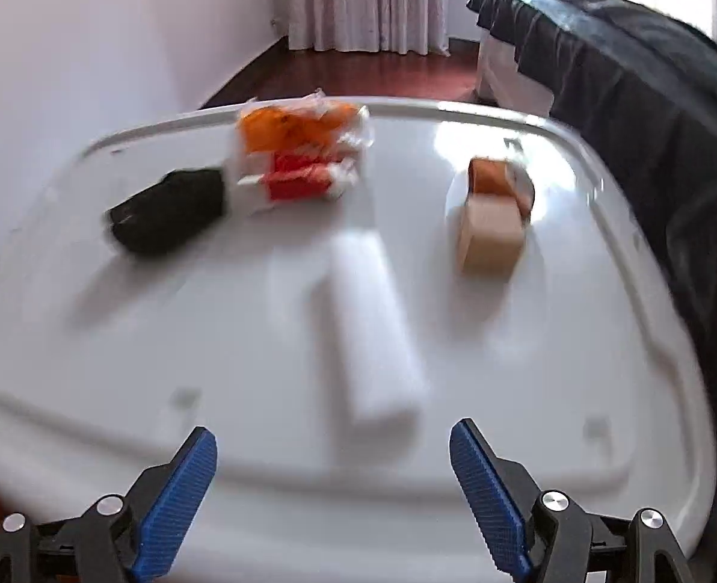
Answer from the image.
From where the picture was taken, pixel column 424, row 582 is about 11.5 cm away.
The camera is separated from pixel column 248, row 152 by 27.9 cm.
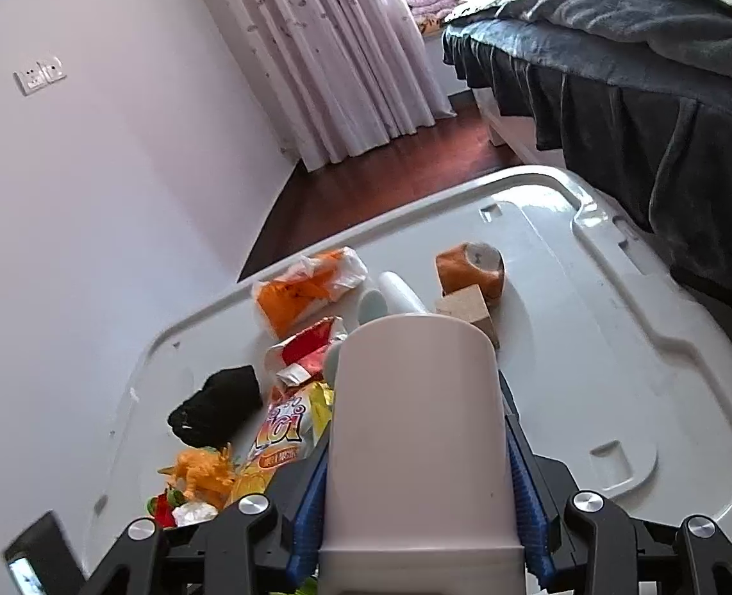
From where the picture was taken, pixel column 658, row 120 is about 22.0 cm away.
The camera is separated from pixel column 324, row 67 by 168.8 cm.
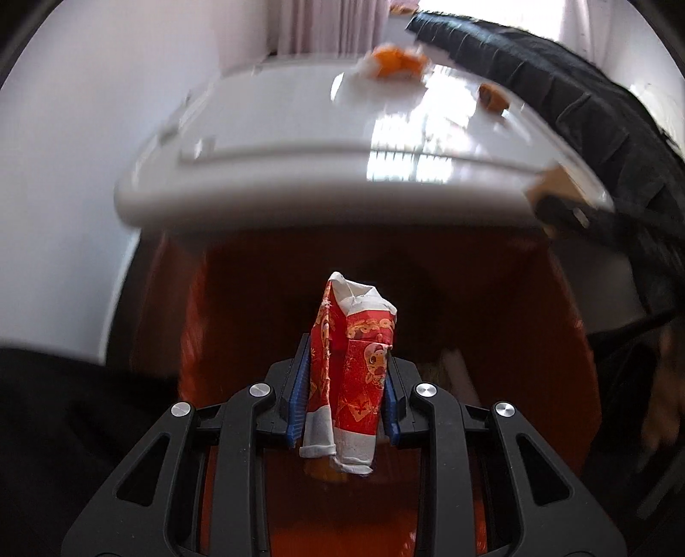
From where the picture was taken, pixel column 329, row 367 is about 9.6 cm away.
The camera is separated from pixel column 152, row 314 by 47.3 cm.
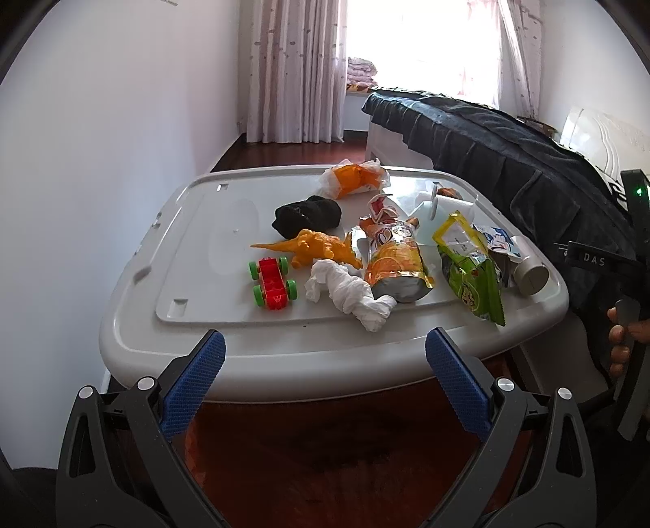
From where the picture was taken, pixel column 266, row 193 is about 41.6 cm away.
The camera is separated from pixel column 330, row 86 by 160.4 cm.
